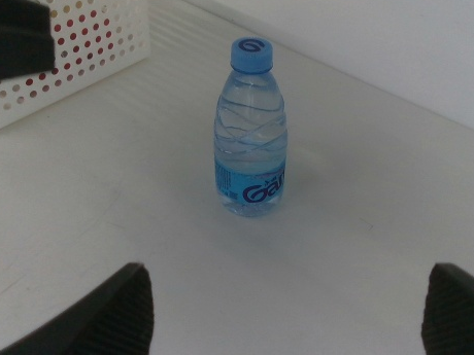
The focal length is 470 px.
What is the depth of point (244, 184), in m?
0.401
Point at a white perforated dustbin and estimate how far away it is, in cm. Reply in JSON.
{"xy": [92, 31], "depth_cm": 53.8}
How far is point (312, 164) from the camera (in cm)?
50.2
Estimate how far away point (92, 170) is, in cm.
48.0
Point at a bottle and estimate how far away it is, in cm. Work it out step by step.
Location: (250, 129)
Edge pixels: (213, 127), (285, 127)
Apparent span = 285 − 213 = 72 px
Real span ≈ 6.0 cm
Depth = focal length × real span / apparent span = 470 × 6.0 / 72 = 39.2 cm
